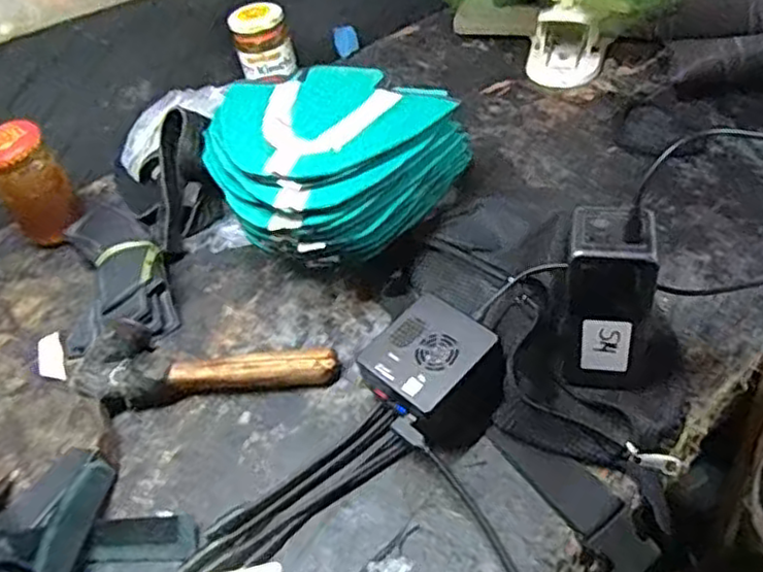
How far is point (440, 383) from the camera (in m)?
0.47
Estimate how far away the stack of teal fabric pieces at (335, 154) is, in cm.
62.8
